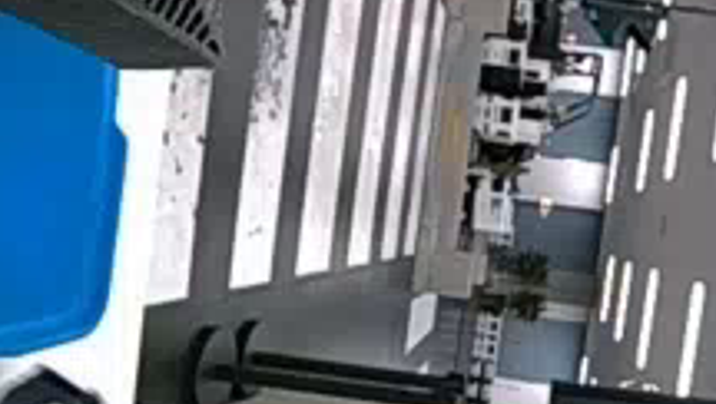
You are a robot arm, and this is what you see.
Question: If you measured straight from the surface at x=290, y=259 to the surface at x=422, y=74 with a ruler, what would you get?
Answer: approx. 115.1 in

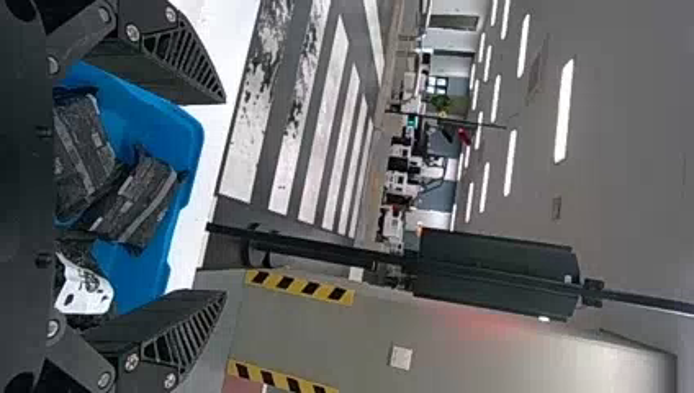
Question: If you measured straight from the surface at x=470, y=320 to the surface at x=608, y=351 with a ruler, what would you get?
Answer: approx. 31.0 in

